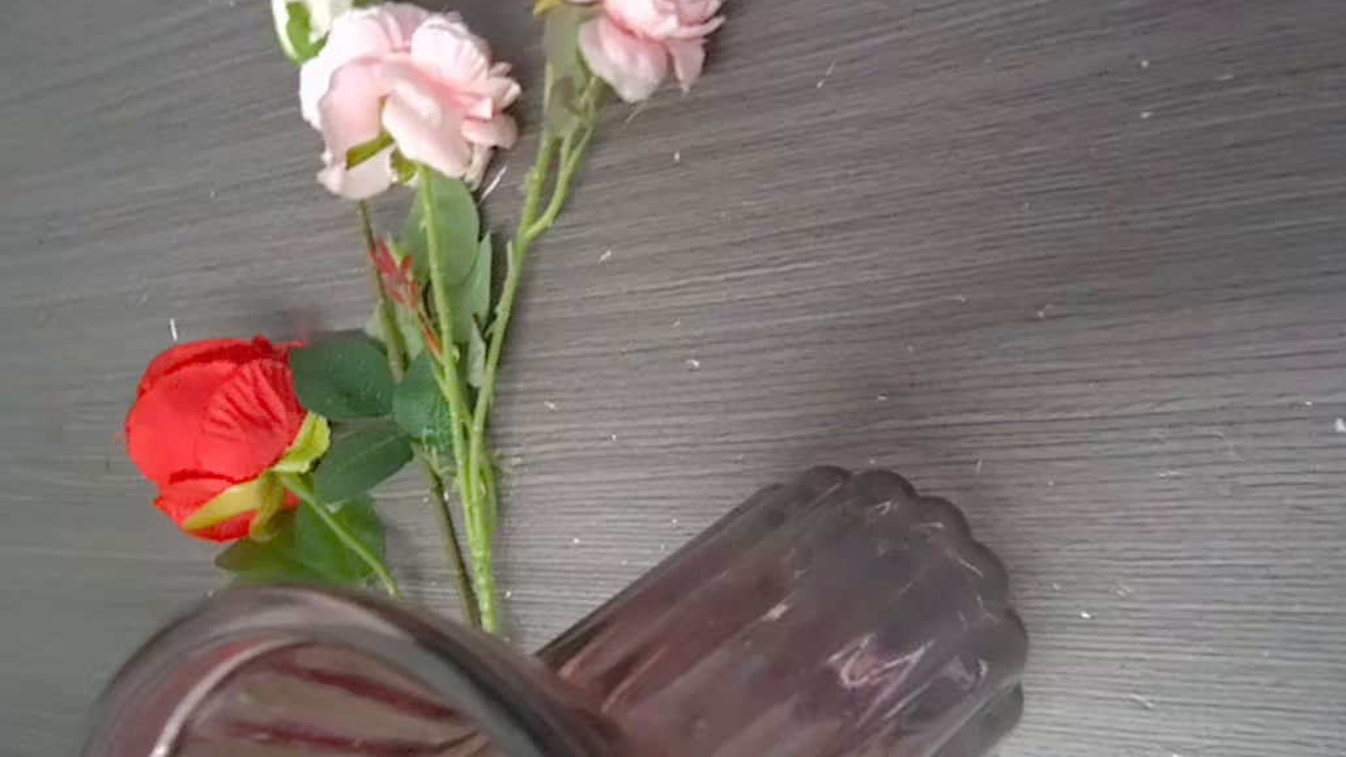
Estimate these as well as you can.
Considering the gripper fingers open to 40 millimetres, is the pink bloom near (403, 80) narrow enough to fit between them?
A: No
B: Yes
A
The red rose stays where it is. Does the pink bloom need to move up or down in the image to get there?
A: down
B: up
A
